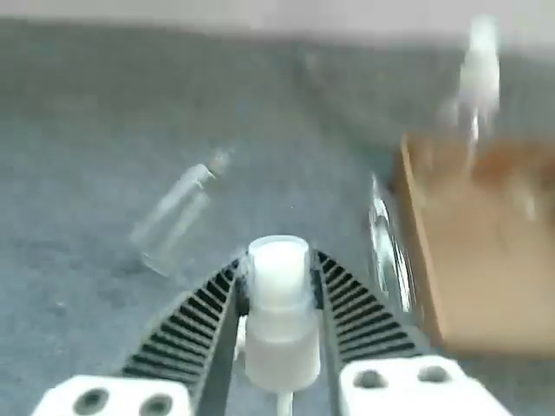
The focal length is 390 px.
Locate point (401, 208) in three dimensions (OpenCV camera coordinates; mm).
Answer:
(100, 1, 314)

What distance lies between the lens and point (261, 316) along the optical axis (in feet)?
0.406

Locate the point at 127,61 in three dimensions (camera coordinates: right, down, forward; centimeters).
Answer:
(-16.1, -15.7, 42.3)

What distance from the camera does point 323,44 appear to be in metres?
0.431

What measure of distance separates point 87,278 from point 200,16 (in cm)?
30.1

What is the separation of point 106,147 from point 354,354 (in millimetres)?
343

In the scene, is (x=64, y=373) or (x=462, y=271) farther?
(x=462, y=271)

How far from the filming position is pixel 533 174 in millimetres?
337

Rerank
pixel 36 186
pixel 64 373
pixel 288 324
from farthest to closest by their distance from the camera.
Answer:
pixel 36 186, pixel 64 373, pixel 288 324

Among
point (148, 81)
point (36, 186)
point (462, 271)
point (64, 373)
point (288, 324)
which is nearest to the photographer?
point (288, 324)

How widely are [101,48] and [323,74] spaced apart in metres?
0.247

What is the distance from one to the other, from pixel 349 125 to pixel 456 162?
0.360 feet

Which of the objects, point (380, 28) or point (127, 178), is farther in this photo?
point (380, 28)

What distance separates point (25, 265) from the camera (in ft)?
1.014

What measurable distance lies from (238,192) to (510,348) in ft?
0.747

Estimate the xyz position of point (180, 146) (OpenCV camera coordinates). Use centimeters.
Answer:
(-9.0, -5.8, 36.7)

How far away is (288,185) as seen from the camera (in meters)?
0.344

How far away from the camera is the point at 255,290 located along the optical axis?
4.90 inches

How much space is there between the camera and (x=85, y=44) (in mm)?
438

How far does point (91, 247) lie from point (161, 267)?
61 mm

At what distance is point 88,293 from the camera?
0.974ft

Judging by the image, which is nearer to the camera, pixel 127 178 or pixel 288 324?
pixel 288 324

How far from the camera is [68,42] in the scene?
441mm
